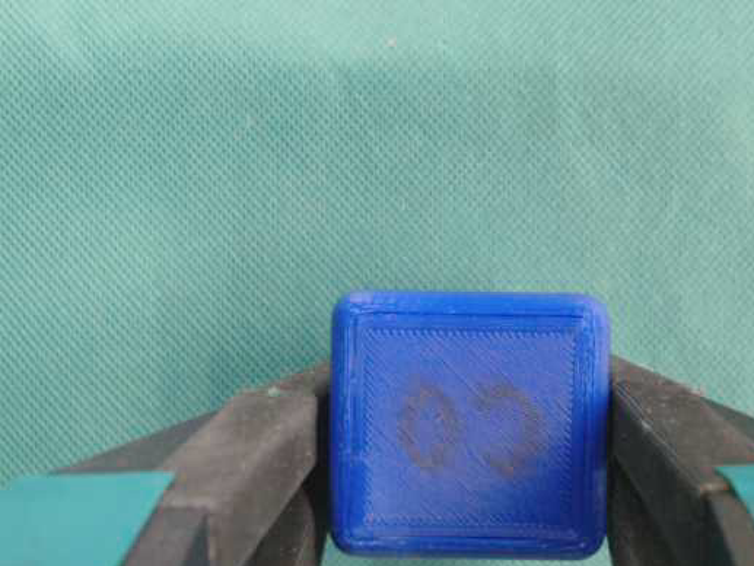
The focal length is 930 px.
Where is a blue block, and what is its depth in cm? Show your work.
Pixel: (467, 423)
Endpoints: (331, 422), (605, 427)
Size in pixels = √((605 − 331)² + (427 − 422)²) = 274 px
True size ≈ 3.9 cm
Depth = focal length × true size ÷ size in pixels = 930 × 3.9 ÷ 274 = 13.2 cm
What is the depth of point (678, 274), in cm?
18.4
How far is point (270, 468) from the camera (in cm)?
11.2
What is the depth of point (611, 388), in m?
0.137
